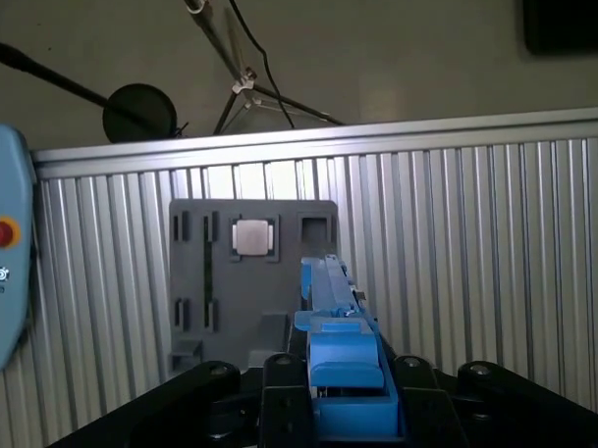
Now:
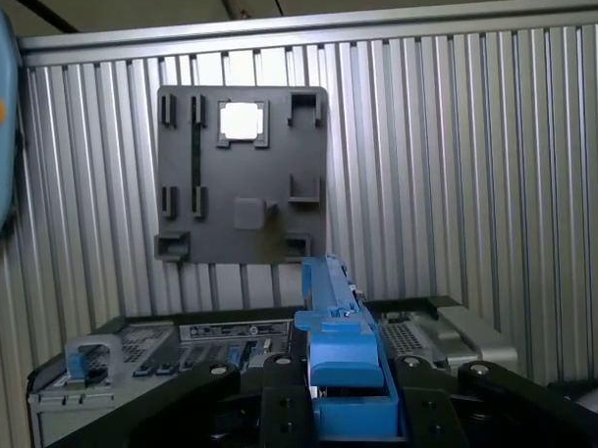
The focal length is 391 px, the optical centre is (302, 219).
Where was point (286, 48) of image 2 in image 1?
[295, 160]
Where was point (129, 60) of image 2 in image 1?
[140, 172]
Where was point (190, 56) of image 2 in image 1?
[201, 168]
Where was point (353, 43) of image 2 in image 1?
[362, 155]
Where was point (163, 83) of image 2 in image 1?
[175, 196]
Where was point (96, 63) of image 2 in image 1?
[109, 175]
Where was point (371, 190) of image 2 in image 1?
[380, 300]
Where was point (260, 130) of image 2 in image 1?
[271, 246]
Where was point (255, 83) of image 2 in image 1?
[266, 196]
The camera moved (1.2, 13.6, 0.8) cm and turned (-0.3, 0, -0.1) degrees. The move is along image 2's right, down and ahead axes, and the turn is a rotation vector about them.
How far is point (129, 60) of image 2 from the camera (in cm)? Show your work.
Match in image 1: (140, 172)
Lens distortion: small
Corrected for the turn = (140, 172) rotated by (0.3, 0, 0.1) degrees = (140, 170)
Shift in y = 170 − 60 = 110 px
Pixels from centre = 170 − 219 = -49 px
Depth = (focal length × move down − pixels from centre × move ahead) ÷ shift = (391 × 13.6 − (-49) × 0.8) ÷ 110 = (5317.6 − (-39.2)) ÷ 110 = 5356.8 ÷ 110 = 48.7 cm
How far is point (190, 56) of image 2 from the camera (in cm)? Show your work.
Match in image 1: (201, 168)
Lens distortion: small
Corrected for the turn = (201, 168) rotated by (0.3, 0, 0.1) degrees = (201, 166)
Shift in y = 166 − 56 = 110 px
Pixels from centre = 166 − 219 = -53 px
Depth = (focal length × move down − pixels from centre × move ahead) ÷ shift = (391 × 13.6 − (-53) × 0.8) ÷ 110 = (5317.6 − (-42.4)) ÷ 110 = 5360 ÷ 110 = 48.7 cm
